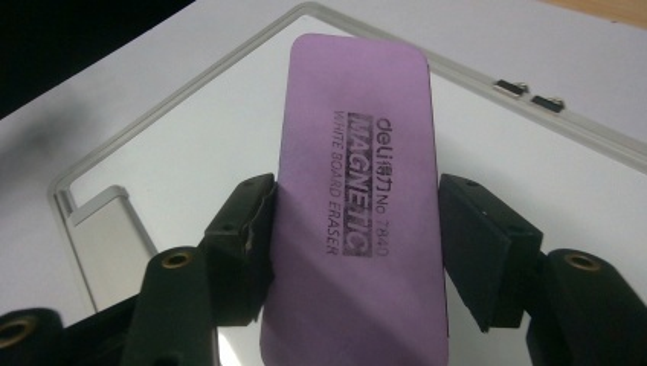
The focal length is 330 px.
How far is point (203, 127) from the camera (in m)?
0.279
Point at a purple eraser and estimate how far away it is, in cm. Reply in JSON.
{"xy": [356, 311], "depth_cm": 8.3}
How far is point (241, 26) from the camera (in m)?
0.367
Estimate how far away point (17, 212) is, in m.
0.286
